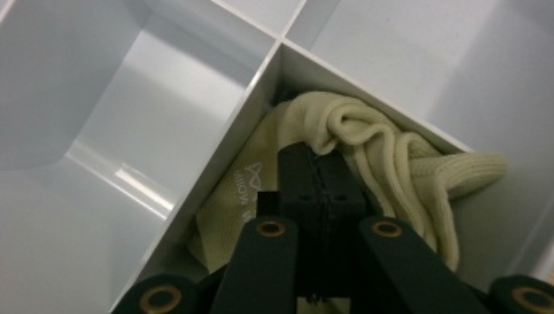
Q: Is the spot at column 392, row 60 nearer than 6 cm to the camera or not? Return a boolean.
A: false
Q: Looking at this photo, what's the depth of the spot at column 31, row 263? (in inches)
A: The spot at column 31, row 263 sits about 3.3 in away.
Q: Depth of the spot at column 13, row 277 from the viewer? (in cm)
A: Approximately 7.8 cm.
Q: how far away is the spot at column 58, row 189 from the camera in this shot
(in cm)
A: Depth: 12.2 cm.
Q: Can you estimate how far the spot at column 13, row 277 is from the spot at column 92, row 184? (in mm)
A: My estimate is 60 mm.
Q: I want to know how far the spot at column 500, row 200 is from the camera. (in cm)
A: The depth is 7.8 cm.
